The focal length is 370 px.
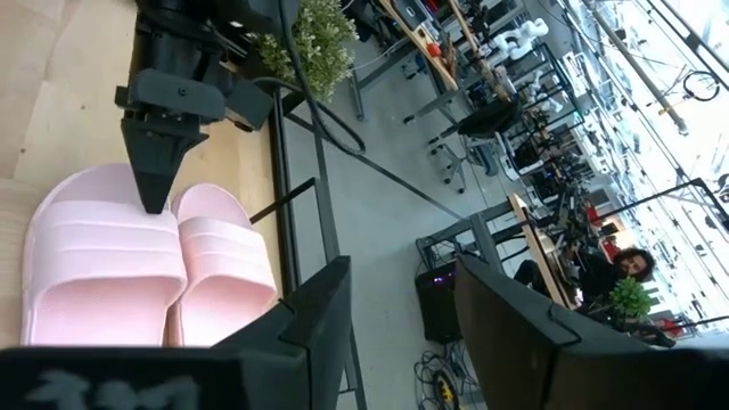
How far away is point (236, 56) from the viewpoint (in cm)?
64.0

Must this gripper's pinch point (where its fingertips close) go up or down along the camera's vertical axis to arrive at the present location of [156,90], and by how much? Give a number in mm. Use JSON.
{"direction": "up", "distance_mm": 92}

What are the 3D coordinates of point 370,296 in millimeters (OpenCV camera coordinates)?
(27, 533, 2221)

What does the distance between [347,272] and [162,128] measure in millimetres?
245

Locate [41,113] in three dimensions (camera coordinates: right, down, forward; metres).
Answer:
(-0.327, -0.095, 0.369)

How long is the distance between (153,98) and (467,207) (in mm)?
4688

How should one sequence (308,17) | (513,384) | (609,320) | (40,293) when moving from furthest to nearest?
(609,320) → (308,17) → (40,293) → (513,384)

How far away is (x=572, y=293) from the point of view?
2.392 m

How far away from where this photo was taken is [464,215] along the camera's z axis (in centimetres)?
441.8

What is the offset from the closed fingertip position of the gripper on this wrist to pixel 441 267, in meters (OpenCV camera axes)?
(0.544, 0.418, 2.616)

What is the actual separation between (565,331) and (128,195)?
0.345m

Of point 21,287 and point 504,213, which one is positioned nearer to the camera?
point 21,287

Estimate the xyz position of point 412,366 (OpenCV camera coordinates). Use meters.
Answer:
(0.284, 0.964, 2.242)

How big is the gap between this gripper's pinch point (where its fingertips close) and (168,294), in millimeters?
266

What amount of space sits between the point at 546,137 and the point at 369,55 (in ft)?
7.546

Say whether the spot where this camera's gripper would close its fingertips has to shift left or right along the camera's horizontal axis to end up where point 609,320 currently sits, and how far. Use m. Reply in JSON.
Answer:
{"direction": "right", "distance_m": 1.437}

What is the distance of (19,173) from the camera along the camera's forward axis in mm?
333

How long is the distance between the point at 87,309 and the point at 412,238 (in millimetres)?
2831

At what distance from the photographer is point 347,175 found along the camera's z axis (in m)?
2.649

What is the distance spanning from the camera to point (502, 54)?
344.9 centimetres

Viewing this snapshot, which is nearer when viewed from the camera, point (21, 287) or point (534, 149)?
point (21, 287)

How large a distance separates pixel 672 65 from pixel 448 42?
8.653 ft

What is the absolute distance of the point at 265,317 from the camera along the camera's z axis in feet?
0.223

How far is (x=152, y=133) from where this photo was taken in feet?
0.917

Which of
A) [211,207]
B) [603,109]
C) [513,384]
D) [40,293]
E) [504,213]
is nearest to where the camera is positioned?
[513,384]

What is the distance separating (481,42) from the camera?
356.5 centimetres

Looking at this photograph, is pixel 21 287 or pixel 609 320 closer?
pixel 21 287
